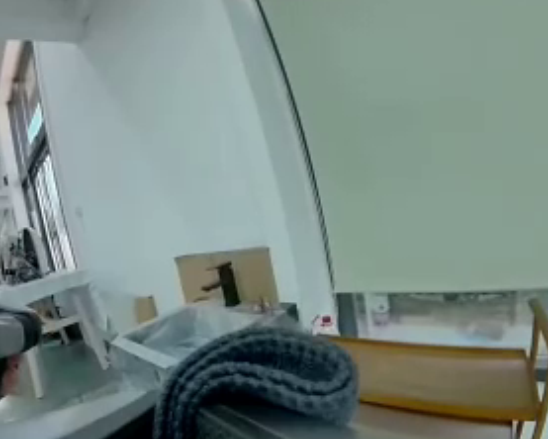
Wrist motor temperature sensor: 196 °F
In this picture, how far from the camera is the surface at (121,171), in feet? Reply in plain English.
The surface at (121,171) lies at roughly 5.5 feet from the camera.

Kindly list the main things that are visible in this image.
A folded dark cloth, a sink, a dark faucet, a brown panel, a pale green blind, a yellowish-brown piece of furniture, white walls and a window are visible.

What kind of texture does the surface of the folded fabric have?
The folded fabric has a bumpy, waffle-like texture.

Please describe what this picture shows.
The picture shows a bright indoor space with white walls, a sink with a dark faucet, a folded dark textured cloth in the foreground, and a pale green blind above a yellowish-brown piece of furniture.

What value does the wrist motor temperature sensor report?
The wrist motor temperature sensor reports 196 °F.

Which has the lower depth value, the point seen at (256,378) or the surface at (28,238)? Reply in plain English.
Depth-wise, of the point seen at (256,378) and the surface at (28,238), the nearer is the point seen at (256,378).

Between the surface at (416,319) and the surface at (117,285), which is at greater depth? Reply in plain English.
Of the surface at (416,319) and the surface at (117,285), the one sitting further away is the surface at (117,285).

